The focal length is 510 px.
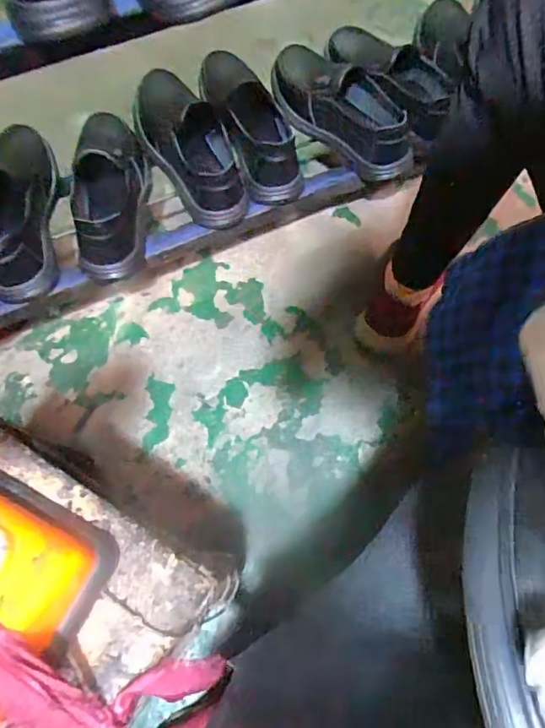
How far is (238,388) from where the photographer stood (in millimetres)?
750

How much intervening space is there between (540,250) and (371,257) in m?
0.492

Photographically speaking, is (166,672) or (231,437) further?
(231,437)

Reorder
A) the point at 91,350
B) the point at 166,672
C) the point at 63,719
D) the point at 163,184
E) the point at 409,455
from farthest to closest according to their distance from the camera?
the point at 163,184, the point at 91,350, the point at 409,455, the point at 166,672, the point at 63,719

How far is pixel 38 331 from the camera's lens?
0.810m

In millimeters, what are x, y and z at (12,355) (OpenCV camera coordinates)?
(-403, -12, 797)

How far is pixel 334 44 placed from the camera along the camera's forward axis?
898 mm

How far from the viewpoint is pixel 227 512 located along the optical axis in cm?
66.3

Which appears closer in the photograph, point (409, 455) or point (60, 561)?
point (60, 561)

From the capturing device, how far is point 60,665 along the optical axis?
13.65 inches

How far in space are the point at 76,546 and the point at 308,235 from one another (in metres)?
0.656

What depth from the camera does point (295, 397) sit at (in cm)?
74.2

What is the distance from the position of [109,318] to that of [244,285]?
0.725 ft

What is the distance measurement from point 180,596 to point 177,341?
48.3 cm

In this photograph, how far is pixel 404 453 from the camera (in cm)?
69.9

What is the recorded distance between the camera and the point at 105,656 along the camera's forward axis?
0.350 m

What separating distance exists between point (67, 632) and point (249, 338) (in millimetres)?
505

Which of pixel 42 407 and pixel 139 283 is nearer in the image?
pixel 42 407

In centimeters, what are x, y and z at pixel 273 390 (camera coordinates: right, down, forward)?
(0.2, 3.8, 74.6)

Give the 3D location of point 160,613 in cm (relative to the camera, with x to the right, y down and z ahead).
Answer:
(-7.8, 17.4, 36.0)

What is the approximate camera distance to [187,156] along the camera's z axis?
0.753m

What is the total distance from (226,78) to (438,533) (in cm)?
85.3

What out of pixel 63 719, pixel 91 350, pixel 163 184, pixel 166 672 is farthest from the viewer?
pixel 163 184
